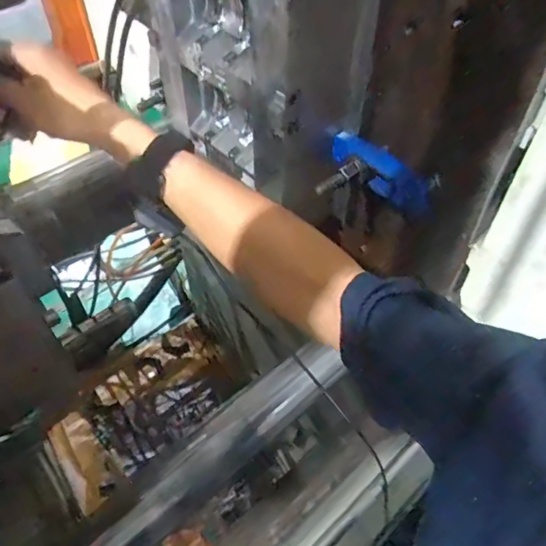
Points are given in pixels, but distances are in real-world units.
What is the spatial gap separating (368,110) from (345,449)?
39.2cm

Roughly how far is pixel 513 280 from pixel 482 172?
0.14 metres

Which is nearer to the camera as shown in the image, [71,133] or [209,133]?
[71,133]

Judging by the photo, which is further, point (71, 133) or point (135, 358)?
point (135, 358)

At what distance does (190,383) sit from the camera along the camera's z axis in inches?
59.20

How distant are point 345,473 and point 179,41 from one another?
0.55 meters

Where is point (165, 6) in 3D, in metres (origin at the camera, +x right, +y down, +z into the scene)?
(-0.124, -0.309, 0.574)

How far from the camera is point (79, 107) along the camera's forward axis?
1.345 ft

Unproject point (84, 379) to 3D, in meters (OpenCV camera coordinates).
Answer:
(-0.551, 0.309, 1.458)

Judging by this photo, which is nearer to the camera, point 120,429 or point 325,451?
point 325,451

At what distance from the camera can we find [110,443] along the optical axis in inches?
54.56

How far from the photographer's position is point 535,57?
41.8cm

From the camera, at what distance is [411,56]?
20.08 inches

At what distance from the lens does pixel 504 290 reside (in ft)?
1.89

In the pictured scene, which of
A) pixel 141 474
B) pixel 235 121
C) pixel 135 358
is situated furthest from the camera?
pixel 135 358

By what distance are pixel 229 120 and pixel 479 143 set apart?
32.1cm

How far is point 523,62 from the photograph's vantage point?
1.407ft

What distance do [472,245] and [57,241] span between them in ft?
3.76

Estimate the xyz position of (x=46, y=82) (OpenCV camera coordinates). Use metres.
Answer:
(-0.186, -0.157, 0.410)

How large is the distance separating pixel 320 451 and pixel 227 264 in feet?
0.89

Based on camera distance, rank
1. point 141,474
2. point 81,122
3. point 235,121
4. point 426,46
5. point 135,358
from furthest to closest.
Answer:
1. point 135,358
2. point 141,474
3. point 235,121
4. point 426,46
5. point 81,122

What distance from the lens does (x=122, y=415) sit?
142.6 cm

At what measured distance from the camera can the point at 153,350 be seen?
156.1 cm
